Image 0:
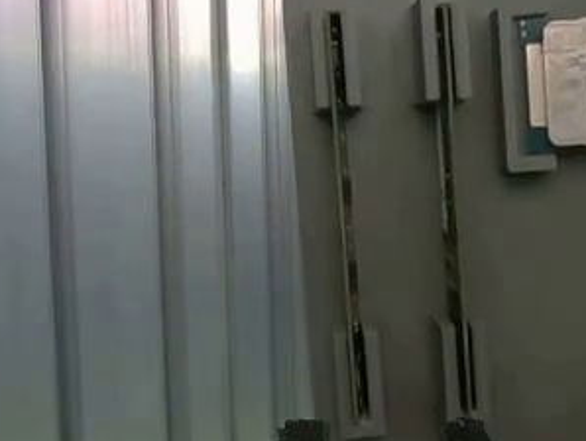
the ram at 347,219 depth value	27.0 cm.
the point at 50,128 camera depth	28.5 cm.
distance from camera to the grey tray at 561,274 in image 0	27.3 cm.
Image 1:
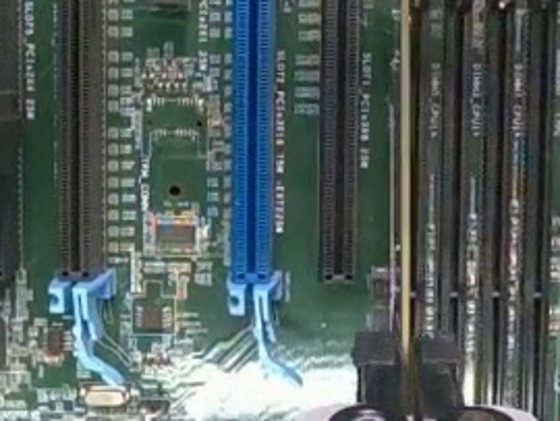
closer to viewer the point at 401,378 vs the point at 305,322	The point at 401,378.
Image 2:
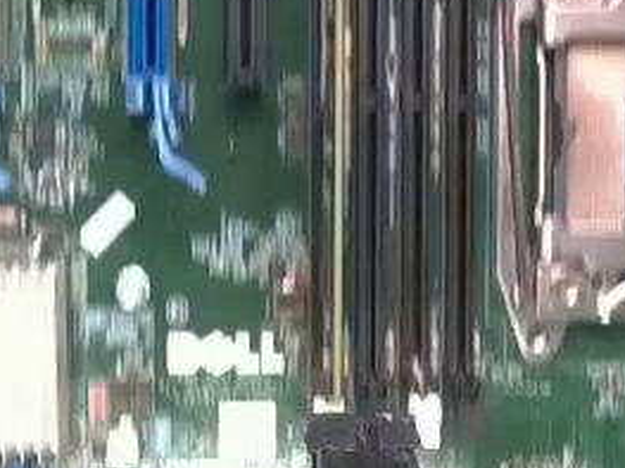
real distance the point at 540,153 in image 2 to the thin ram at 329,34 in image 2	5.5 cm.
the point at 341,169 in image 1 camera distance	19.8 cm.
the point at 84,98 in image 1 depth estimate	19.6 cm.
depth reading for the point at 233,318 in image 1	20.9 cm.
